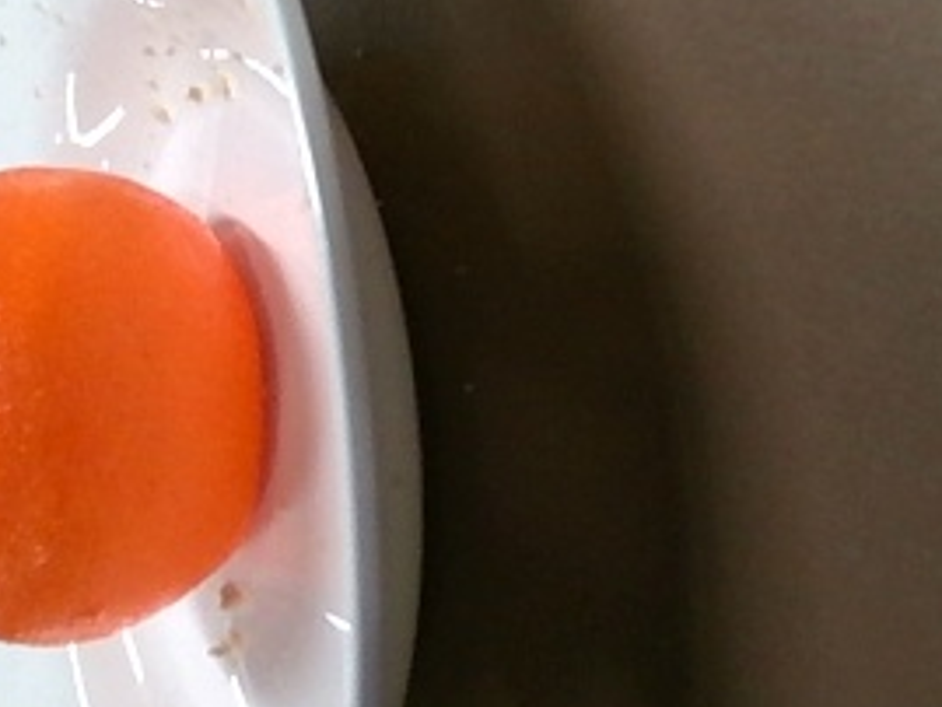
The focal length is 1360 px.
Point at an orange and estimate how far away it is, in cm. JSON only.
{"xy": [61, 358], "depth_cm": 17.9}
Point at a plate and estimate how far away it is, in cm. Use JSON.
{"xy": [124, 26], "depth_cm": 23.1}
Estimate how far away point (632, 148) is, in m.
0.143
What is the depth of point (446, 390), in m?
0.179
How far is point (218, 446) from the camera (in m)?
0.190
